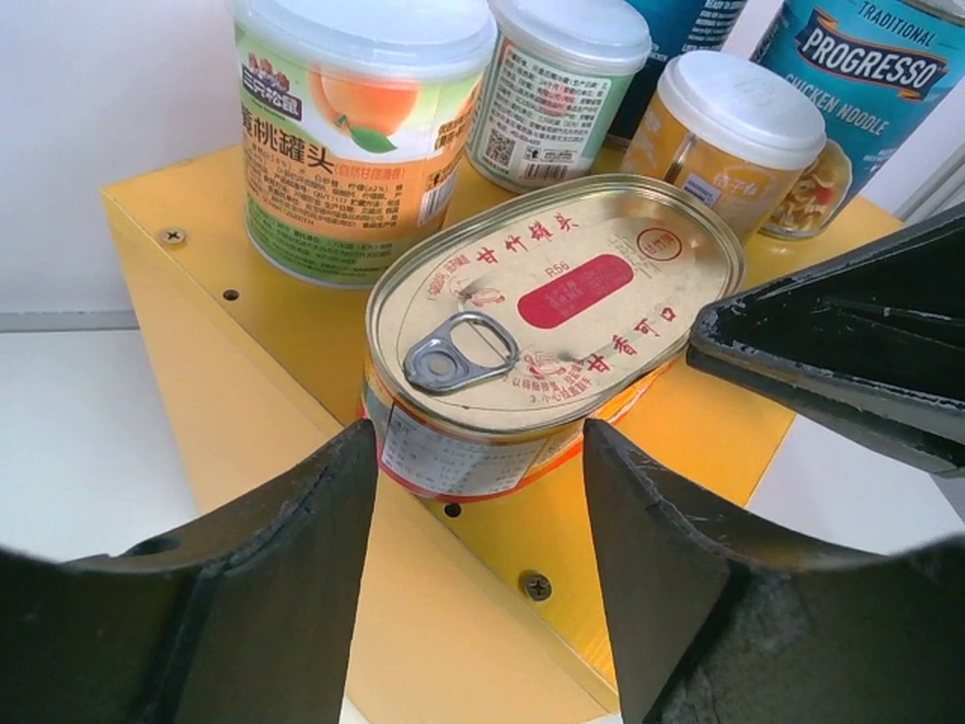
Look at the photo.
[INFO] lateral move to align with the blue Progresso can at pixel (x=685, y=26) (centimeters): 9 right
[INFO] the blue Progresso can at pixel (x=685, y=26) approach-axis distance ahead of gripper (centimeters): 21
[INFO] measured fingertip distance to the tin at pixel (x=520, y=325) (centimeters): 3
